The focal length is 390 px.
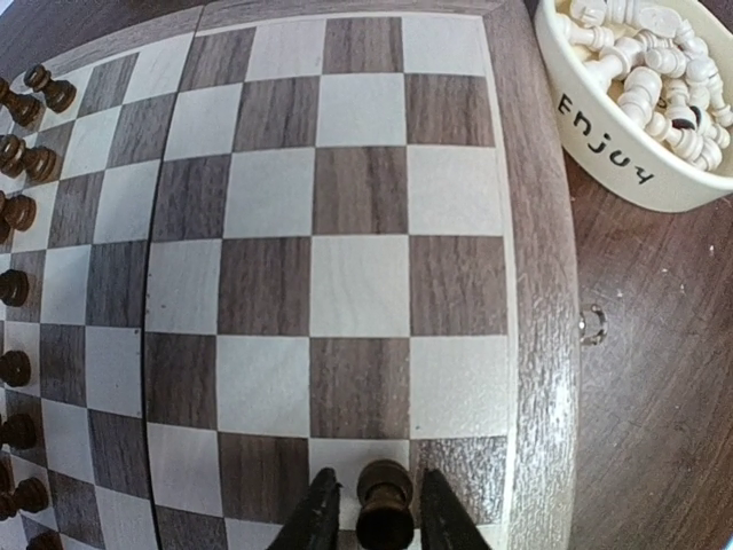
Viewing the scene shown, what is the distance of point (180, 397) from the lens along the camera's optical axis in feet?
0.362

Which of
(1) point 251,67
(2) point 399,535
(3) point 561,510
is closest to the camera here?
(2) point 399,535

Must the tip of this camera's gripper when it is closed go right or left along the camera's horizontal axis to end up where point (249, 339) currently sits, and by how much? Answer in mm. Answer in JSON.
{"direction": "left", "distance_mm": 40}

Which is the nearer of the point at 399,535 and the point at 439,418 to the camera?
the point at 399,535

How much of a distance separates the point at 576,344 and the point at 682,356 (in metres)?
0.073

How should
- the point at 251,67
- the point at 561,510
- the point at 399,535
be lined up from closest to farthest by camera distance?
the point at 399,535, the point at 561,510, the point at 251,67

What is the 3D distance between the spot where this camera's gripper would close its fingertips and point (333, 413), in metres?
0.026

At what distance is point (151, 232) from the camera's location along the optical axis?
11.8 cm

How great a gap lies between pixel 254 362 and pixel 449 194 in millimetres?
79

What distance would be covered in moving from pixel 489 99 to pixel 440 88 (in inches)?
0.70

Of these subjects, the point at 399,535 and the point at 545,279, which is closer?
the point at 399,535

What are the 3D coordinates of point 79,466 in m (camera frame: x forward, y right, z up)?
(0.107, -0.115, -0.070)

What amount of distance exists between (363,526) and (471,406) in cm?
4.8

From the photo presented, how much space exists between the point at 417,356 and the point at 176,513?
0.326 ft

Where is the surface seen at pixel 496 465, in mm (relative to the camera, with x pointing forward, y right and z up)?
(106, 36, -55)

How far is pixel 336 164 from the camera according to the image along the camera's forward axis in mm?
119

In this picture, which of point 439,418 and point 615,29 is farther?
point 615,29

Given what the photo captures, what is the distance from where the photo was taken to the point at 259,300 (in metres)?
0.114

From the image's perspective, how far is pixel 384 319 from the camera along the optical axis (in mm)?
113

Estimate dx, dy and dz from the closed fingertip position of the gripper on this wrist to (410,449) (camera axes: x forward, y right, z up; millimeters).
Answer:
(14, 9, 4)

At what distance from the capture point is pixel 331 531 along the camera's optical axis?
0.079m

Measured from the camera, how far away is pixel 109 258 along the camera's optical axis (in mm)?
117

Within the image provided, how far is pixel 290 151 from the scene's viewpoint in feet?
0.395

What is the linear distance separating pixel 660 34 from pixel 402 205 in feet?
0.513

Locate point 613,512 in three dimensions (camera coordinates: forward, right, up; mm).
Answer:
(122, 99, -95)

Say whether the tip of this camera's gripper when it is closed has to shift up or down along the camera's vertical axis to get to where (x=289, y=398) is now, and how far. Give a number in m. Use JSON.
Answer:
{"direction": "up", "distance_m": 0.020}

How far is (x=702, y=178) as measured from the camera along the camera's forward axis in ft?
0.334
